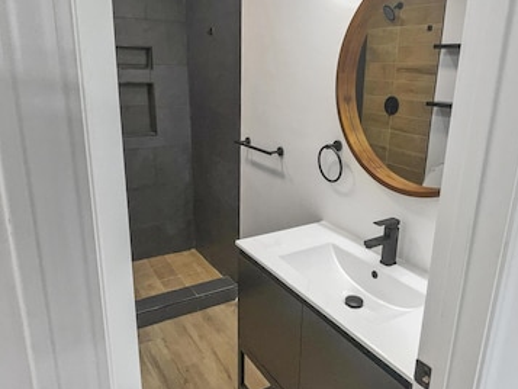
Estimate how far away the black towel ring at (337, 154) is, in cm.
177.1
